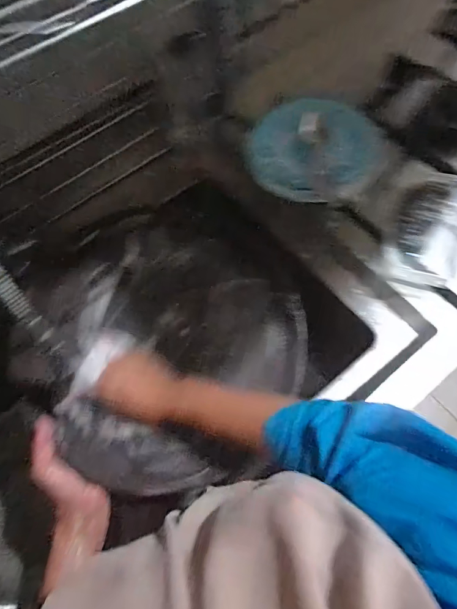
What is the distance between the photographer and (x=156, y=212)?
1.835ft

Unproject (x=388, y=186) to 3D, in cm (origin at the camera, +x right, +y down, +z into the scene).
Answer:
(23.5, -17.3, 60.1)

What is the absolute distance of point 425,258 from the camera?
1.963 feet

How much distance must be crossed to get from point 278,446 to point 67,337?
0.297m

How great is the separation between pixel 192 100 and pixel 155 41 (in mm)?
103

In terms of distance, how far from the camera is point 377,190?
60.2 cm

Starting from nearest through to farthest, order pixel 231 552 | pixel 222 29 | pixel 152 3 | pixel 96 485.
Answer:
1. pixel 231 552
2. pixel 96 485
3. pixel 152 3
4. pixel 222 29

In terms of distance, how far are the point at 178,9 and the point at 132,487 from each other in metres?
0.648

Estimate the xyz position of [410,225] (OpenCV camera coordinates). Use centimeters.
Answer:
(26.3, -11.4, 59.2)

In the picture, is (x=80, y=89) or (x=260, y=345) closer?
(x=260, y=345)

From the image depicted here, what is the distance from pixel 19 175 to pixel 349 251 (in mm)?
487

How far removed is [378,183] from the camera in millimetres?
604

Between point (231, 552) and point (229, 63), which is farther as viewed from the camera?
point (229, 63)

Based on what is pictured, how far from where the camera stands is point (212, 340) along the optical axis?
52.5cm

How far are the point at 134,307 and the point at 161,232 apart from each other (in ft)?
0.354

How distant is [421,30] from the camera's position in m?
0.791

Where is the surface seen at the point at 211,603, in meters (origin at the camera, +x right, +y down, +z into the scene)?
(-0.009, 0.165, 0.227)

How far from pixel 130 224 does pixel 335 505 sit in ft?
1.363

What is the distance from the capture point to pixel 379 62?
2.508 ft

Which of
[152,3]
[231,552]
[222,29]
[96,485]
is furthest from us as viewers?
[222,29]

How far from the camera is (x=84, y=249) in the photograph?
1.751ft

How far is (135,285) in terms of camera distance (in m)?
0.537
